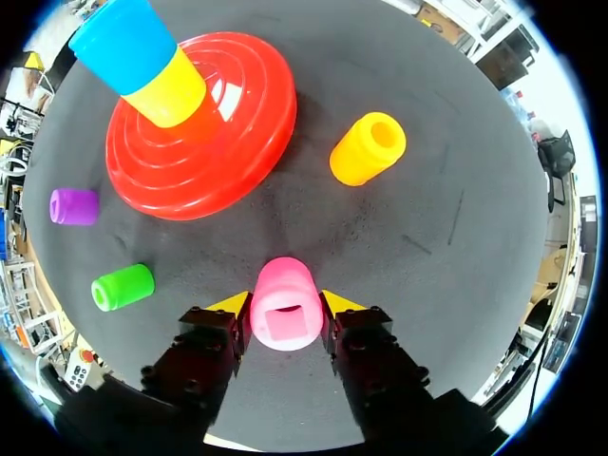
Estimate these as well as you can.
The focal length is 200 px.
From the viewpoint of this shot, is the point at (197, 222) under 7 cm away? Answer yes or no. No.
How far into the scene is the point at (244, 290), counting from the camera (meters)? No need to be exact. 0.13 m.
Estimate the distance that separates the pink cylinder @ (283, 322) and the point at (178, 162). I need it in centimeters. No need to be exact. 11 cm.
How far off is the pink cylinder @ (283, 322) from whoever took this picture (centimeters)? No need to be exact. 8 cm.
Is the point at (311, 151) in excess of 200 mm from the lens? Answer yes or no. No.
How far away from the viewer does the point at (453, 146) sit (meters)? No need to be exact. 0.13 m.
